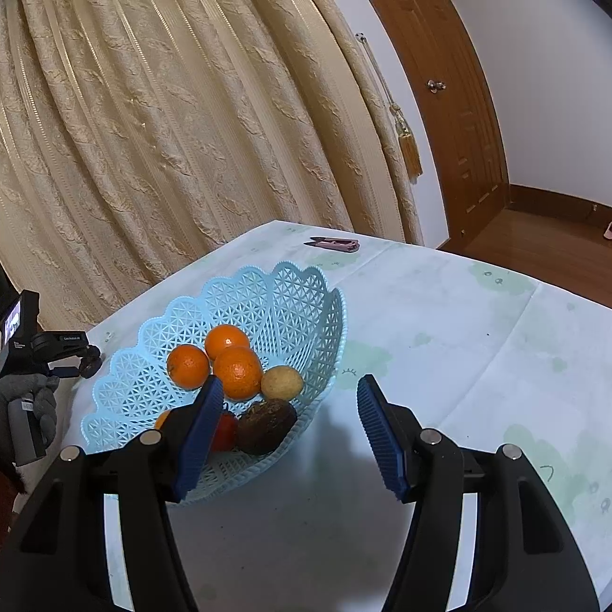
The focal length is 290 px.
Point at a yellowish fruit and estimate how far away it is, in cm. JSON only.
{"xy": [283, 382], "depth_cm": 17.8}
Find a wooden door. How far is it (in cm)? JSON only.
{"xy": [456, 118], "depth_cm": 111.9}
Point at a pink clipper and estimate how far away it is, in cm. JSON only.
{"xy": [334, 244], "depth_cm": 35.9}
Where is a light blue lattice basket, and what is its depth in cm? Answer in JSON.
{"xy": [291, 301], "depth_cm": 23.2}
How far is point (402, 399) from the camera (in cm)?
15.6
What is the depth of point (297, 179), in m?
0.77
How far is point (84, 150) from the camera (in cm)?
43.8
